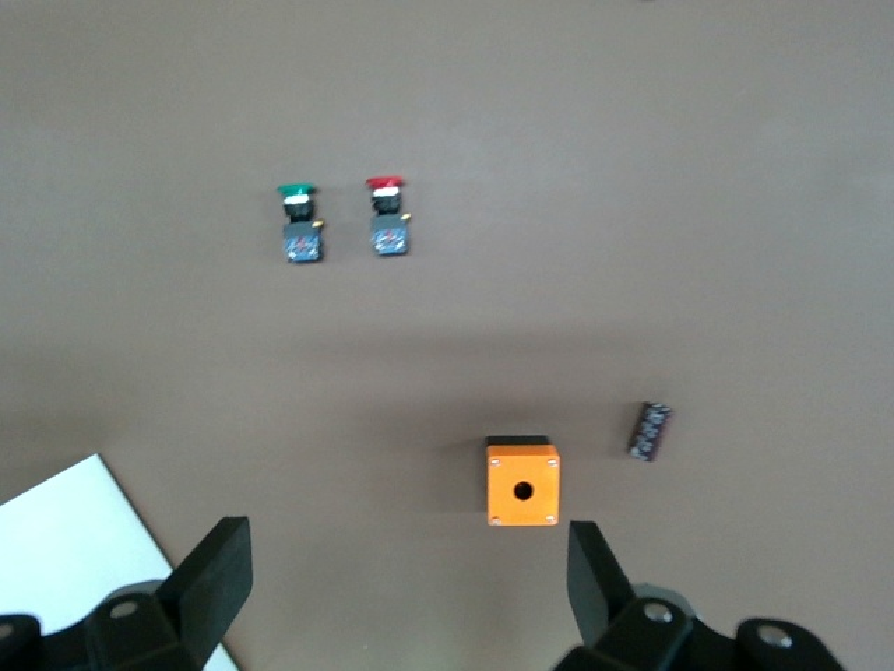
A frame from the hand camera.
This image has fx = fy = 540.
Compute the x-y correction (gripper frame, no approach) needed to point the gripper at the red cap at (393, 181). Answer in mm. 43 mm to the left, 172 mm up
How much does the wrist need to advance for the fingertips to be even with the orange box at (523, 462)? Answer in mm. 384 mm
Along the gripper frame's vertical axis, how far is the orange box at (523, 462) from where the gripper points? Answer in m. 0.114 m down
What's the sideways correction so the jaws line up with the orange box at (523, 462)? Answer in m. 0.089 m to the right
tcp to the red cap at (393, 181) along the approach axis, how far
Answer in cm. 40.6 cm
